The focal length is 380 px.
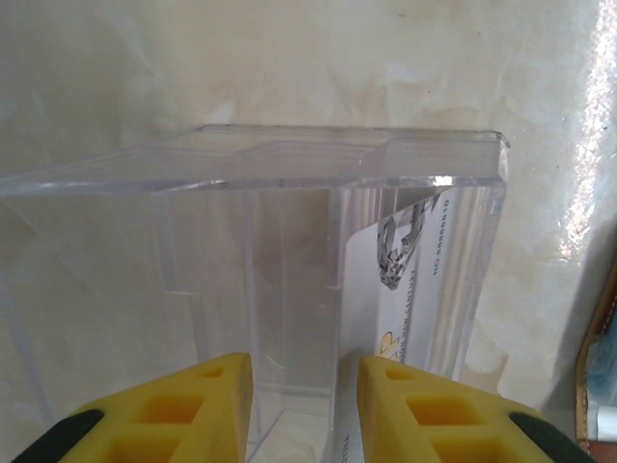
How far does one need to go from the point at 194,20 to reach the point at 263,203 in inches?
2.29

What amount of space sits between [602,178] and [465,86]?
0.171 feet

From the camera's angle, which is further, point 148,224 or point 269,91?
point 148,224

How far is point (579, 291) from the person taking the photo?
0.130 metres

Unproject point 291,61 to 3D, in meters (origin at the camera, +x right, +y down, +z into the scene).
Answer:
(-0.003, -0.051, 0.111)

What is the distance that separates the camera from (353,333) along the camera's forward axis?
8.8cm

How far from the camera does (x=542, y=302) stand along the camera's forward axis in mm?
134

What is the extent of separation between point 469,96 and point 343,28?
0.136 feet

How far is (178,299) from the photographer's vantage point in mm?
149

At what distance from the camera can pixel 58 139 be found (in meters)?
0.128

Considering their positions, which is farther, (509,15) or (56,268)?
(56,268)

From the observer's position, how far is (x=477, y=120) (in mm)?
112

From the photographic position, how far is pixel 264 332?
15.1cm

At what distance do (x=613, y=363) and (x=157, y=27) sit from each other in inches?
7.16

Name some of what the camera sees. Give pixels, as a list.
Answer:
- clear box (289, 159)

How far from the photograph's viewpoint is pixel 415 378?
76 millimetres

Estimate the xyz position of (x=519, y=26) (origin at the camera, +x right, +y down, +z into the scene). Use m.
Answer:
(0.059, -0.056, 0.102)
